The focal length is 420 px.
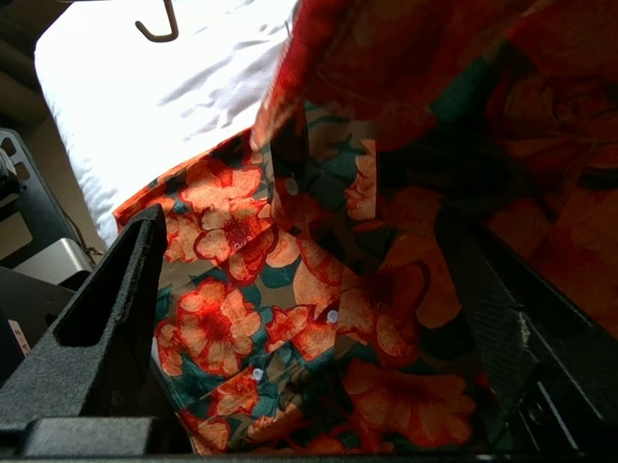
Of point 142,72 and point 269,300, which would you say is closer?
point 269,300

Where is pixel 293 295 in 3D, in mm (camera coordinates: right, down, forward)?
(-18, 71, 458)

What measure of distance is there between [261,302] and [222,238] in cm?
8.9

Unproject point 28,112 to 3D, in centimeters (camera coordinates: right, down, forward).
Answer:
(-109.6, -46.6, 151.3)

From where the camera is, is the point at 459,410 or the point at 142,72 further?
the point at 142,72

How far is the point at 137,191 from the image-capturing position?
532 mm

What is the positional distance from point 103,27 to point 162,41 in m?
0.115

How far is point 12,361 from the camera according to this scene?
0.810 feet

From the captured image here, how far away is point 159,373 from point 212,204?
8.19 inches

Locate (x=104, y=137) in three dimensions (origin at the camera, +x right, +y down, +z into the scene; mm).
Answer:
(-292, -134, 565)

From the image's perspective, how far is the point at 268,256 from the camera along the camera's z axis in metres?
0.474

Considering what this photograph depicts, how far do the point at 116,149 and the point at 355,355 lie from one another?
419mm

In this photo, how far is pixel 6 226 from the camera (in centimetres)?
55.4

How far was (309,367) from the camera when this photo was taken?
430 mm

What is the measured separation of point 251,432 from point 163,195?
0.291 meters

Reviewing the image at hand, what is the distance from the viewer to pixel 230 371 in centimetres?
45.0

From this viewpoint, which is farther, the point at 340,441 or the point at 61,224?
the point at 61,224

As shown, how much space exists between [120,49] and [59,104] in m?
0.132

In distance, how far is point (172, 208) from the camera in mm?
490

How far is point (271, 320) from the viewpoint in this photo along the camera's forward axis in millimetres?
454

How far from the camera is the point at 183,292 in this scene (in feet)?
1.581
